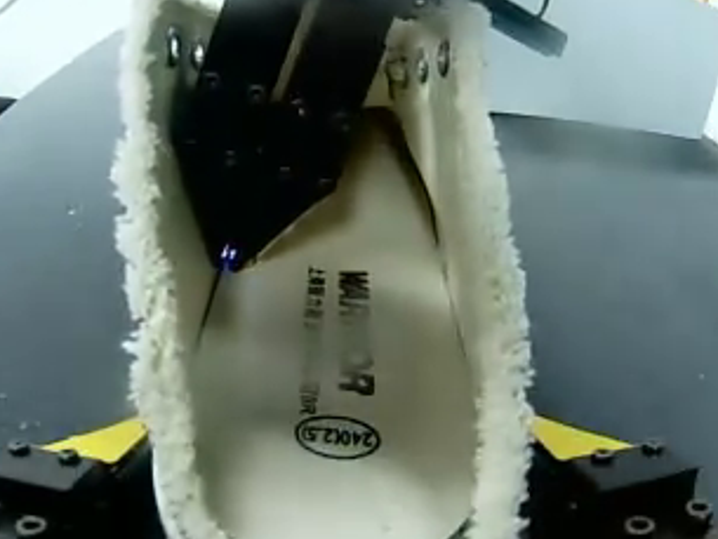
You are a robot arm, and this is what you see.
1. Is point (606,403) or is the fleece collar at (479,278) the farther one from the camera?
Point (606,403).
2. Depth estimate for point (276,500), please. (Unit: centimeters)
8.2 cm.
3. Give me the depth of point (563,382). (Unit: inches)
5.9 in.
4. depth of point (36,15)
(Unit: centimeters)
117.8 cm.
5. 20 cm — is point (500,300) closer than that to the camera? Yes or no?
Yes.
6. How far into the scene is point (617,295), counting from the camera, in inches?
7.6 in.
